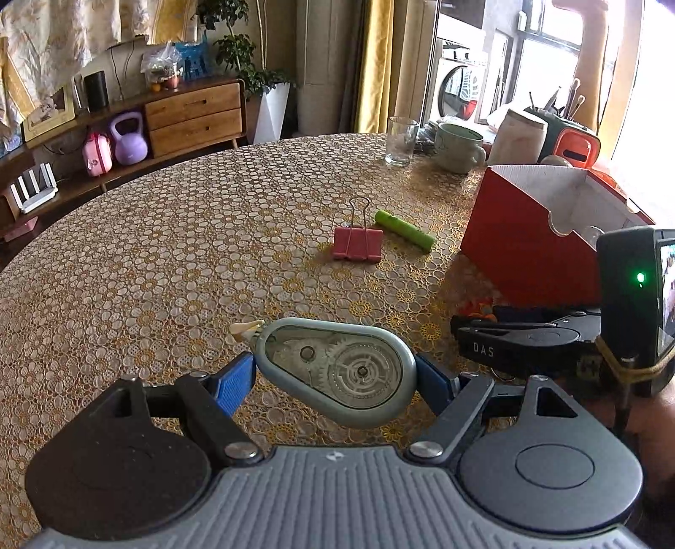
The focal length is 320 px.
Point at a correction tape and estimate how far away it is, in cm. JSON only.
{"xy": [337, 371], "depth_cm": 13.3}
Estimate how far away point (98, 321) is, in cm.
24.2
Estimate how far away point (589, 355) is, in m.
0.124
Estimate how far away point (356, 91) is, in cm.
147.6
